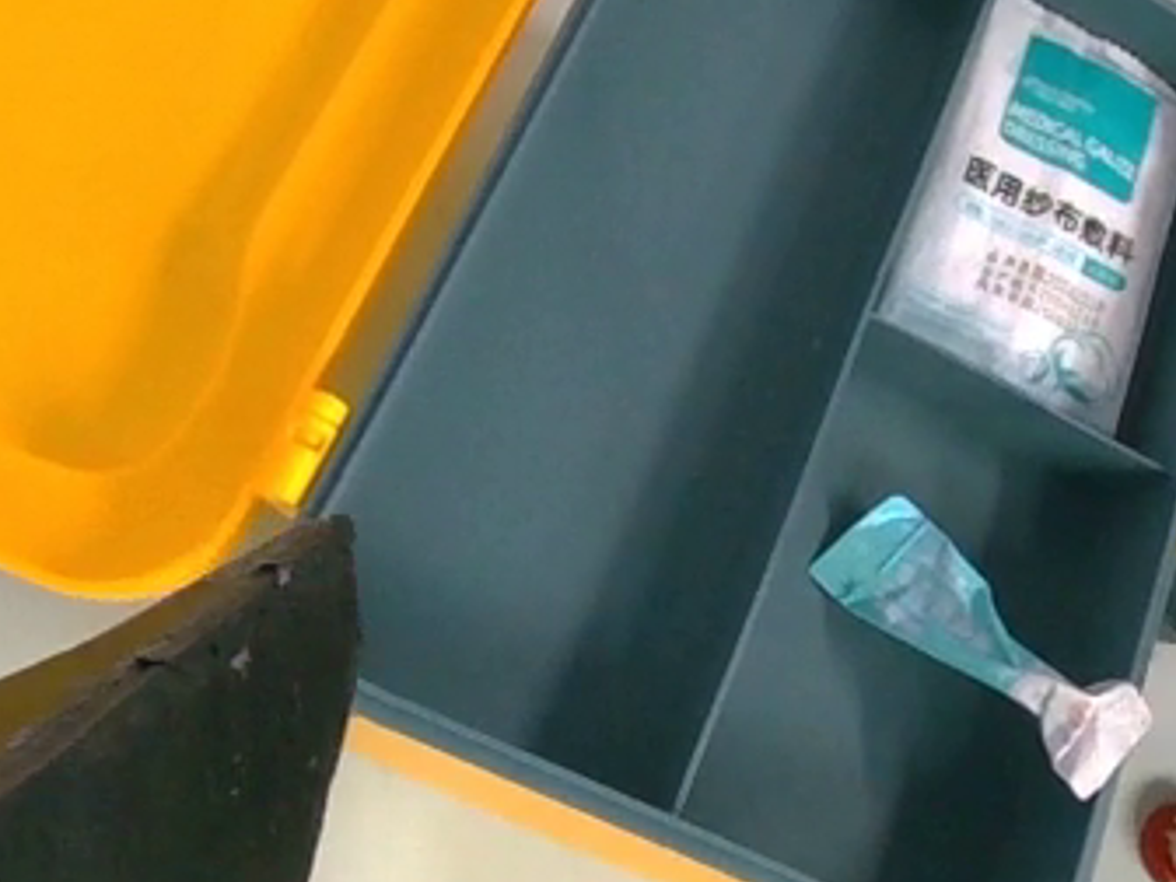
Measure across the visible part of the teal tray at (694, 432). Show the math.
True size ≈ 15.5 cm
Edge pixels: (478, 193), (1169, 562)
Apparent size = √((1169 - 478)² + (562 - 193)²) = 783 px
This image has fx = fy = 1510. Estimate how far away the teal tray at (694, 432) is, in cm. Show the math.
Distance from the camera = focal length × true size / apparent size = 1510 × 15.5 / 783 = 29.9 cm
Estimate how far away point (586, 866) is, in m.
0.366
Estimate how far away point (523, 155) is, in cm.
27.4
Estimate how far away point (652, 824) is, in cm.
24.6
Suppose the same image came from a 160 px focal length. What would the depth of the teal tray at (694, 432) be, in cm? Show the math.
Distance from the camera = focal length × true size / apparent size = 160 × 15.5 / 783 = 3.2 cm
